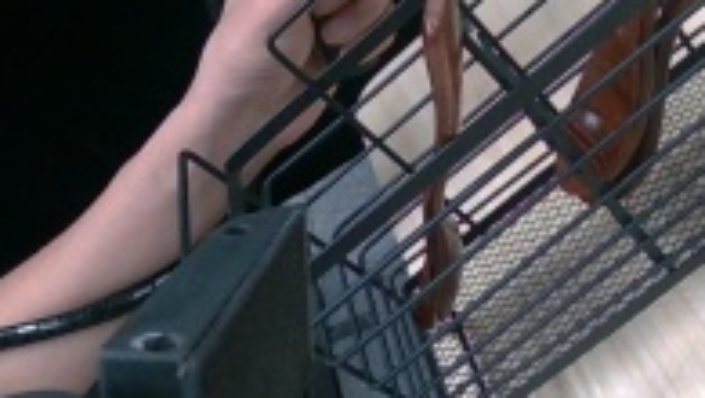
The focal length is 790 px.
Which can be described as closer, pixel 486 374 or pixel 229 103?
pixel 486 374

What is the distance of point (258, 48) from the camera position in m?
0.356

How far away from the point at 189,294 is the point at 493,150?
320 millimetres

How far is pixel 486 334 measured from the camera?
327 millimetres

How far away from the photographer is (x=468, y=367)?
0.325 m

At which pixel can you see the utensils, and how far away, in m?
(609, 106), 0.251 m

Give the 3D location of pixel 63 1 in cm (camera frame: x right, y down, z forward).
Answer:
(-37.4, -26.0, 110.6)

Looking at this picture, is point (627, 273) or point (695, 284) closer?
point (695, 284)

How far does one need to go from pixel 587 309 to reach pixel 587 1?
0.185 meters

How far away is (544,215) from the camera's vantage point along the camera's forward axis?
340 millimetres

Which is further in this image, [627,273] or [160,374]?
[627,273]

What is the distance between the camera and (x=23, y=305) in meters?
0.429

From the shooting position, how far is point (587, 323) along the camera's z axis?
0.271 metres

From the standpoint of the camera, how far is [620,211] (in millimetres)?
232

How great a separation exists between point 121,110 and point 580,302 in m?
1.045

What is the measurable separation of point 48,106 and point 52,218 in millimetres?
165

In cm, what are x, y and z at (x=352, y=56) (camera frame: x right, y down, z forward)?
(0.1, -4.7, 26.2)

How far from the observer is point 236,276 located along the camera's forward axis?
0.084 metres
